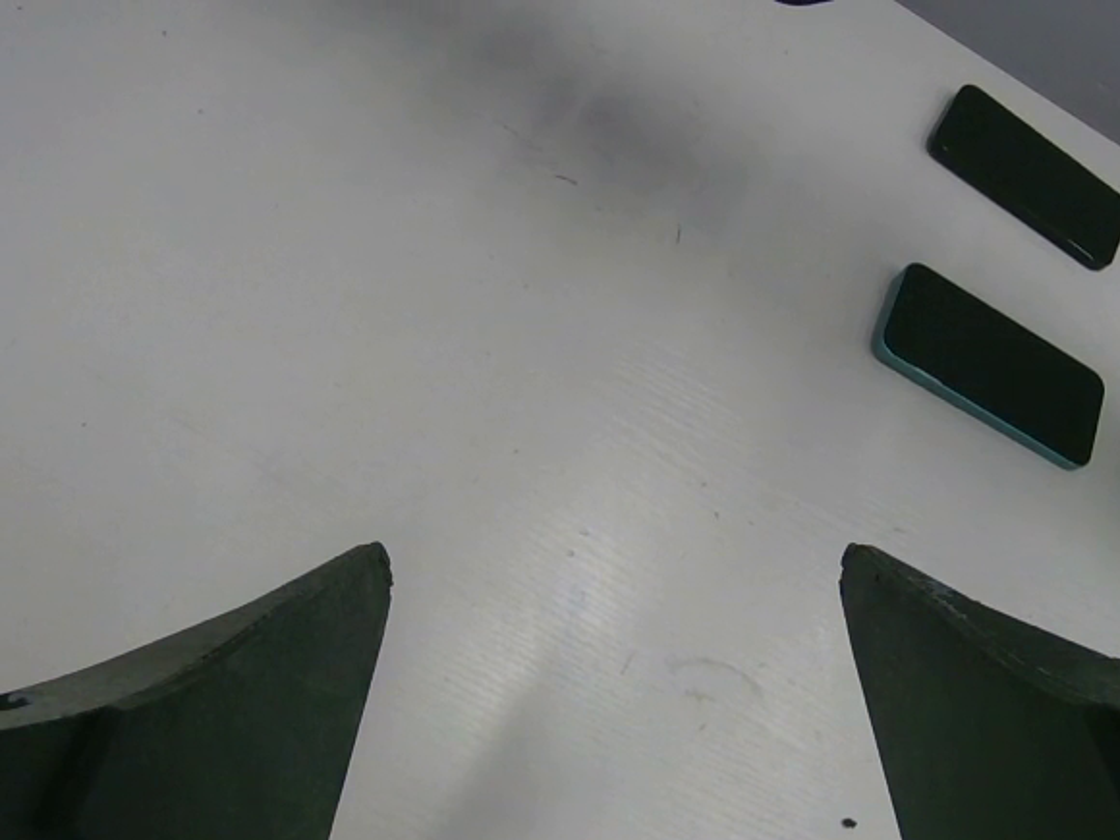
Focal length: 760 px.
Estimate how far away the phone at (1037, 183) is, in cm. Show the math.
Physical span ≈ 14.6 cm
Edges: (944, 114), (1119, 244)
Apparent span = sqrt((1119 - 944)^2 + (244 - 114)^2) = 218 px
Depth = focal length * physical span / apparent span = 760 * 14.6 / 218 = 50.9 cm
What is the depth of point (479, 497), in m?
0.340
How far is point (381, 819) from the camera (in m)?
0.289
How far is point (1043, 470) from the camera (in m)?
0.430
